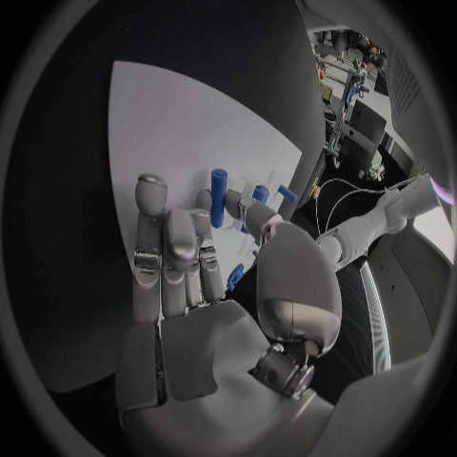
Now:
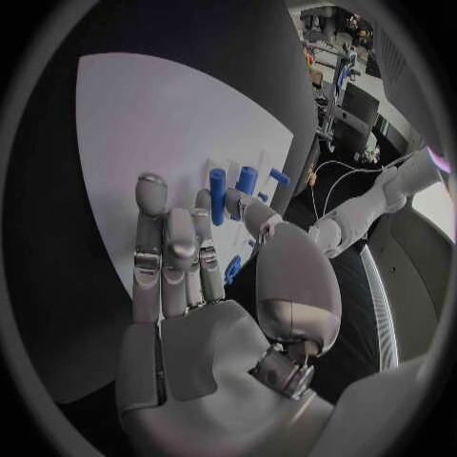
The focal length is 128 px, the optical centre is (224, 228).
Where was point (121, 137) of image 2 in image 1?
[148, 151]
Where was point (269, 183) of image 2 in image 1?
[277, 198]
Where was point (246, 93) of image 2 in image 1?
[262, 116]
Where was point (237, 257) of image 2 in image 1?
[240, 265]
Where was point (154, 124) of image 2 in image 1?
[180, 142]
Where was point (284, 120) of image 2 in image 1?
[293, 139]
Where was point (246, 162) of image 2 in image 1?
[257, 181]
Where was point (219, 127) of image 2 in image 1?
[236, 147]
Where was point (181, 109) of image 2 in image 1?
[204, 129]
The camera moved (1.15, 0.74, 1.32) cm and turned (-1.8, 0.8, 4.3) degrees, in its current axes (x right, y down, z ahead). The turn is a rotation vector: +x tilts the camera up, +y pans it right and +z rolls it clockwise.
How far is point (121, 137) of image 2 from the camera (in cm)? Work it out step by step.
Same point in image 1: (148, 151)
Lens distortion: too large to triangulate
Depth by eye ≈ 6.4 cm
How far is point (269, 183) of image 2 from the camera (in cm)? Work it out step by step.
Same point in image 1: (277, 198)
Lens distortion: too large to triangulate
Depth by eye ≈ 29.7 cm
